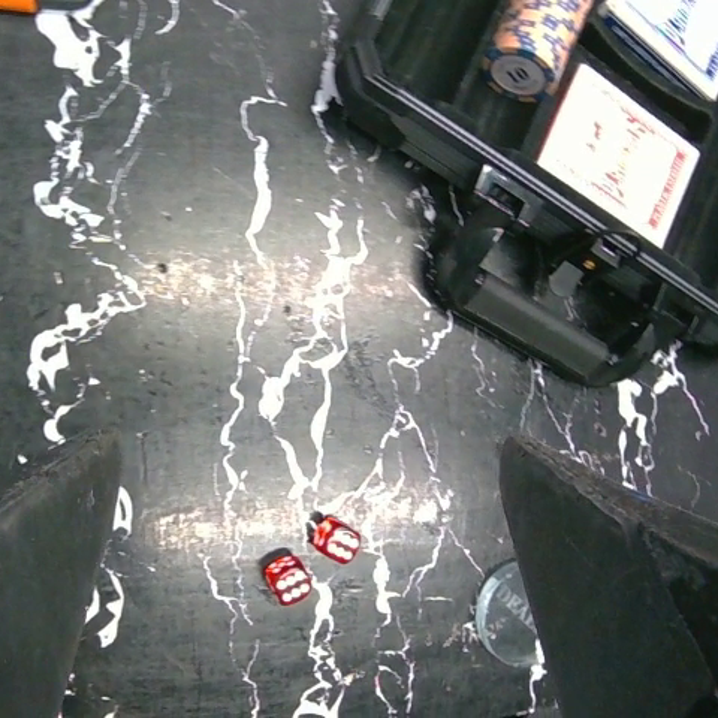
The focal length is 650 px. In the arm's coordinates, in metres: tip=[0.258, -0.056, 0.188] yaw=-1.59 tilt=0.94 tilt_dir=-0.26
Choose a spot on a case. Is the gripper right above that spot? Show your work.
Case: at (587, 295)
Going straight down, the gripper lands at: (199, 410)
Error right in the picture: about 0.227 m
Error up in the picture: about 0.064 m
Picture right, in the arm's axes = (cos(yaw), sin(yaw)) = (cos(-1.59), sin(-1.59)) = (-0.019, -1.000)
Picture up, in the arm's axes = (-sin(yaw), cos(yaw)) = (1.000, -0.019)
Move = error right * picture right + error up * picture up = 0.227 * (-0.019, -1.000) + 0.064 * (1.000, -0.019) = (0.060, -0.228) m
Goal = tip + move = (0.258, -0.056) + (0.060, -0.228) = (0.318, -0.284) m
Distance to move = sqrt(0.060^2 + (-0.228)^2) = 0.236 m
Lined up (within 0.02 m)? 0.236 >= 0.02, so no
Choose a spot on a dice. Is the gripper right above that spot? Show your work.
Dice: at (335, 539)
Going straight down, the gripper lands at: (199, 410)
Error right in the picture: about 0.065 m
Error up in the picture: about -0.064 m
Picture right, in the arm's axes = (cos(yaw), sin(yaw)) = (cos(-1.59), sin(-1.59)) = (-0.019, -1.000)
Picture up, in the arm's axes = (-sin(yaw), cos(yaw)) = (1.000, -0.019)
Move = error right * picture right + error up * picture up = 0.065 * (-0.019, -1.000) + (-0.064) * (1.000, -0.019) = (-0.065, -0.064) m
Goal = tip + move = (0.258, -0.056) + (-0.065, -0.064) = (0.193, -0.120) m
Distance to move = sqrt((-0.065)^2 + (-0.064)^2) = 0.091 m
Lined up (within 0.02 m)? 0.091 >= 0.02, so no
